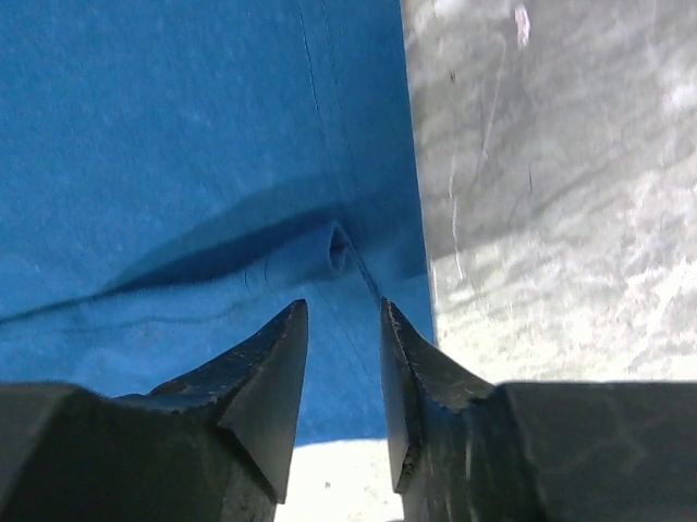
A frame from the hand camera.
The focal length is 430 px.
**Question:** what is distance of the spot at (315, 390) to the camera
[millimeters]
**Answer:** 207 mm

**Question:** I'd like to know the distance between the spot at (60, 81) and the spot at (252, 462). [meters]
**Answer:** 0.119 m

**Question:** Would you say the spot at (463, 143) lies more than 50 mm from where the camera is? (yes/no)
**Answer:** yes

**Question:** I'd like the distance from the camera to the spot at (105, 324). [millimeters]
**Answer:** 175 mm

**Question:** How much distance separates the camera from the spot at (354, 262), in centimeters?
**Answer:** 15.6 cm

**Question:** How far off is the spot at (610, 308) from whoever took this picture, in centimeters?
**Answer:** 17.1 cm

